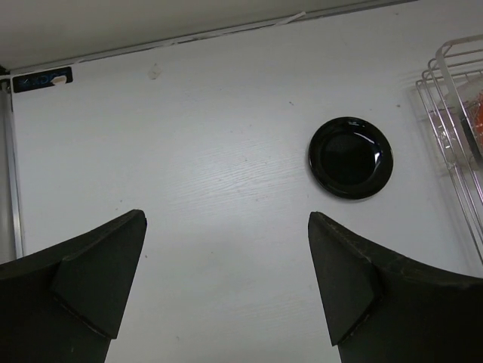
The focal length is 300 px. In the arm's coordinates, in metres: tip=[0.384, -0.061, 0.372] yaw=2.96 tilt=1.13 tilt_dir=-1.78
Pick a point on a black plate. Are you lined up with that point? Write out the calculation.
Black plate: at (351, 162)
Spot straight below the gripper: (224, 246)
Gap right in the image ≈ 0.224 m
Gap up in the image ≈ 0.147 m
Image right, in the arm's axes = (cos(yaw), sin(yaw)) = (cos(2.96), sin(2.96)) = (-0.984, 0.181)
Image up, in the arm's axes = (-sin(yaw), cos(yaw)) = (-0.181, -0.984)
Move = gap right * image right + gap up * image up = 0.224 * (-0.984, 0.181) + 0.147 * (-0.181, -0.984) = (-0.247, -0.104) m
Goal = tip + move = (0.384, -0.061) + (-0.247, -0.104) = (0.137, -0.165) m
Length of the move = sqrt((-0.247)^2 + (-0.104)^2) = 0.268 m
Lined up (within 0.02 m)? 0.268 >= 0.02, so no
